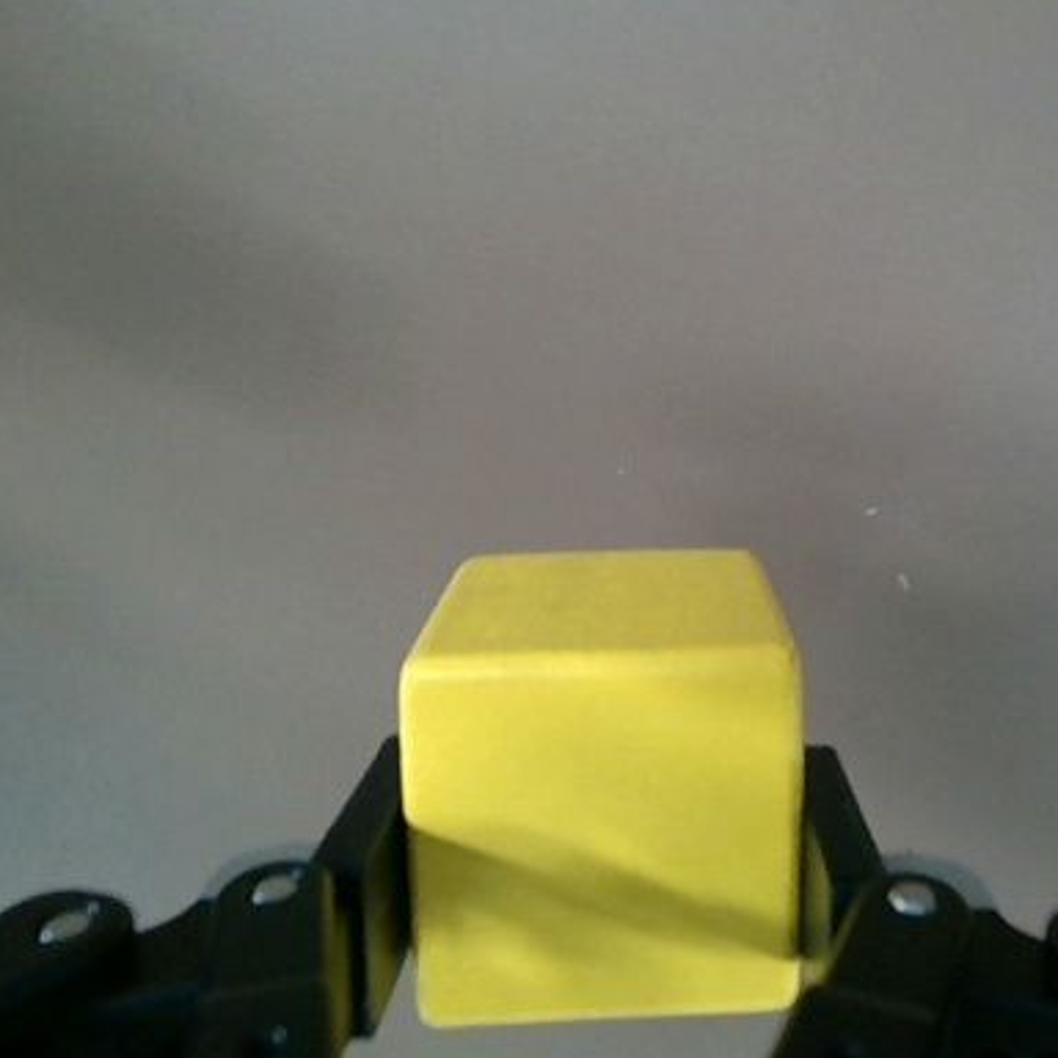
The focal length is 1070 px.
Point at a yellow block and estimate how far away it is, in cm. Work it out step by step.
Position in the image: (604, 781)
Endpoints: (404, 793), (803, 781)
Size in pixels = sqrt((803 - 404)^2 + (793 - 781)^2) = 399 px
Actual size ≈ 5.1 cm
Distance = focal length * actual size / size in pixels = 1070 * 5.1 / 399 = 13.7 cm
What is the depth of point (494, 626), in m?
0.14
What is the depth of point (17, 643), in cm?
42.2
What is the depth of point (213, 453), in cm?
39.5
